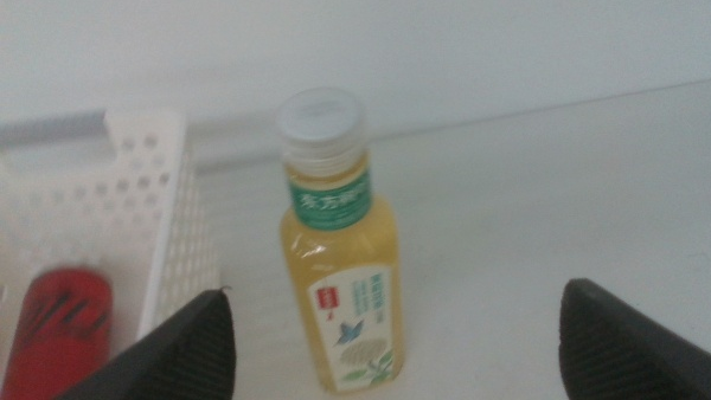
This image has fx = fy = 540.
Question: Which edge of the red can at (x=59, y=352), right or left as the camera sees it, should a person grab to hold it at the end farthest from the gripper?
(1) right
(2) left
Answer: 2

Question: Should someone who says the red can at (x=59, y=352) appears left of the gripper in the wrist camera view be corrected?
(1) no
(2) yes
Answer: 1

